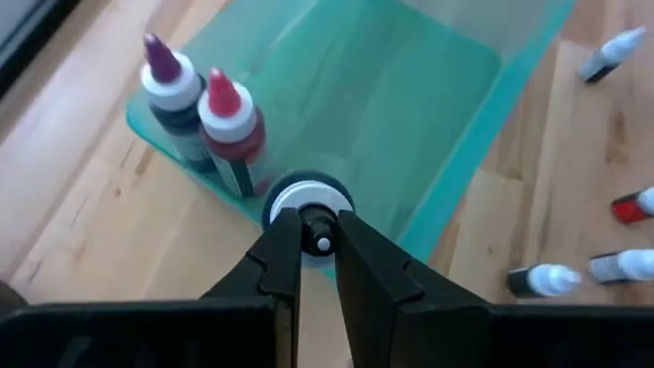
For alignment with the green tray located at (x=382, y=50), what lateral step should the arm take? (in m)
0.066 m to the right

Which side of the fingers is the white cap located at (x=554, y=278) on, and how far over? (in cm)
13.5 cm to the right

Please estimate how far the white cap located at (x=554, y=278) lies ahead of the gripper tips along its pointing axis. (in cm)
~7.3 cm

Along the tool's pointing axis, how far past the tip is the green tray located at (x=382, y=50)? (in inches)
~9.1 in

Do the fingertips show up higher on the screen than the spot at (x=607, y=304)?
yes

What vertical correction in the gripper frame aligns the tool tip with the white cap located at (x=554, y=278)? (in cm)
7.2 cm down

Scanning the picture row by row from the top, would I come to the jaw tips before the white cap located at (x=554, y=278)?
yes

